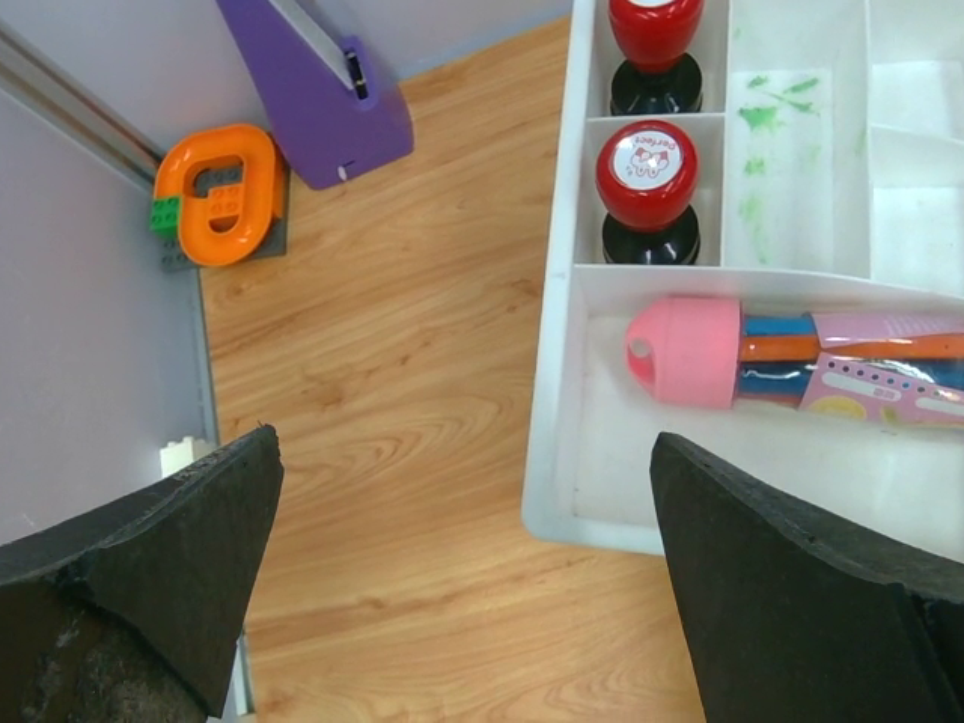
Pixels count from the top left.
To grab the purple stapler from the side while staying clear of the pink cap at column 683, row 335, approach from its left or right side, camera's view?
Left.

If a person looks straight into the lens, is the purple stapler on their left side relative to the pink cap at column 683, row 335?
No.

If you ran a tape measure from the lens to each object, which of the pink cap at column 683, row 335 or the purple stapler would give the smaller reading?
The pink cap.

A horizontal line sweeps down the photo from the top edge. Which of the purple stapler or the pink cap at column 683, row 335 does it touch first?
The purple stapler.

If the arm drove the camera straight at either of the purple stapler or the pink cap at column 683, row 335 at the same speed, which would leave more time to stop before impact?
The purple stapler.

